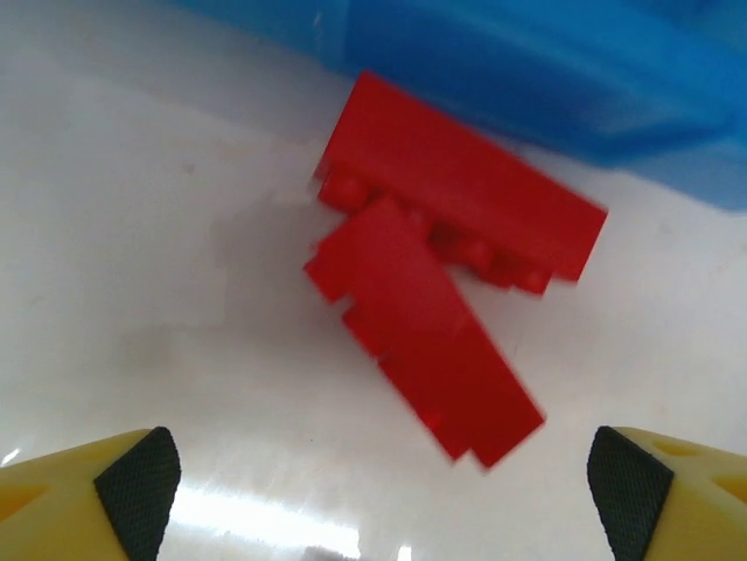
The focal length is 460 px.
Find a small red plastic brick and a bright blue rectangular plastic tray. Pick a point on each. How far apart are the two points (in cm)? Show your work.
Small red plastic brick: at (411, 318), depth ≈ 9.8 cm
Bright blue rectangular plastic tray: at (632, 84), depth ≈ 7.9 cm
Offset across the image ≈ 5.6 cm
Depth offset = 9.8 − 7.9 = 1.9 cm
Total distance = √(offset across the image² + depth offset²) = √(5.6² + 1.9²) = 5.9 cm
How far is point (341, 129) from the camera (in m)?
0.094
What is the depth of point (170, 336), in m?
0.117
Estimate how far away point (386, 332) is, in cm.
9.8
